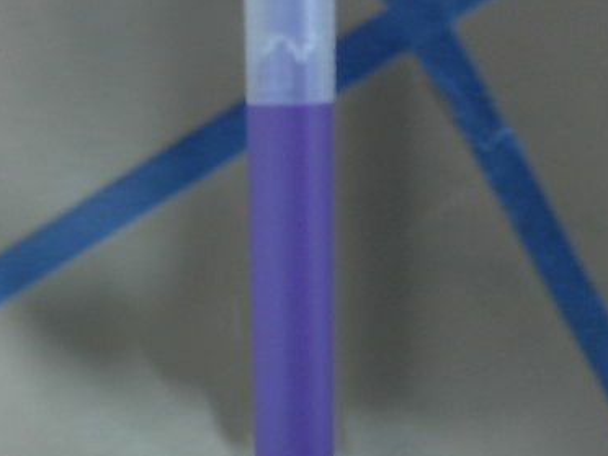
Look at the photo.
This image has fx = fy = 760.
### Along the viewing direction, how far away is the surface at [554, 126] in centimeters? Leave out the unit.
17.8

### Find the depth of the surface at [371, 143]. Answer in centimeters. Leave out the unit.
17.5

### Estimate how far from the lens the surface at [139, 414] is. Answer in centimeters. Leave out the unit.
18.3

